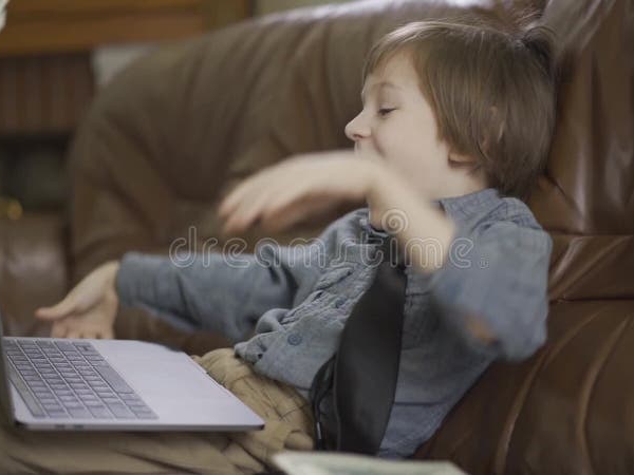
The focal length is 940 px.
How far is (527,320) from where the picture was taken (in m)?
0.92

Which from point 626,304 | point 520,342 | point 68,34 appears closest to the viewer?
point 520,342

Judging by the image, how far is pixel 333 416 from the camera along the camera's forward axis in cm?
106

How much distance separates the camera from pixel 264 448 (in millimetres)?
1039

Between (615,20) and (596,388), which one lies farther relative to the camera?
(615,20)

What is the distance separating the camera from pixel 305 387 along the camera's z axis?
111 cm

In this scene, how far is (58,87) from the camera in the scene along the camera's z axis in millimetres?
3489

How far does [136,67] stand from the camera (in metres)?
2.21

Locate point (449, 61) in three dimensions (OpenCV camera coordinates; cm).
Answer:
(16, -22, 116)

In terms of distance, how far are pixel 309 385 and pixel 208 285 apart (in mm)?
350

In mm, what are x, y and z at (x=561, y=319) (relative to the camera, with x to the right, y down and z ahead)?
(296, 99, 1136)

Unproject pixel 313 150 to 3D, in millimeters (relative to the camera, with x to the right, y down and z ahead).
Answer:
(-7, -165, 1780)

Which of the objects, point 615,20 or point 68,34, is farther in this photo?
point 68,34

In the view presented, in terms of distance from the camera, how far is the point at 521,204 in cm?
111

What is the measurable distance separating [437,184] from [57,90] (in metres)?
2.63

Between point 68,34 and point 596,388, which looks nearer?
point 596,388

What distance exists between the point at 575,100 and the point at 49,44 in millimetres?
2545

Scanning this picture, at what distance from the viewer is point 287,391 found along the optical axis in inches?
44.7

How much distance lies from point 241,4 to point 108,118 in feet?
3.36

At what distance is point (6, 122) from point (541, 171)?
2.82 m

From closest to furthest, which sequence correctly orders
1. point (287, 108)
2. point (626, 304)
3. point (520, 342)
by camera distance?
point (520, 342)
point (626, 304)
point (287, 108)

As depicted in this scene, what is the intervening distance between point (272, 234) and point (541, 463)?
0.87 meters

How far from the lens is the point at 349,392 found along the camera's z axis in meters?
1.04
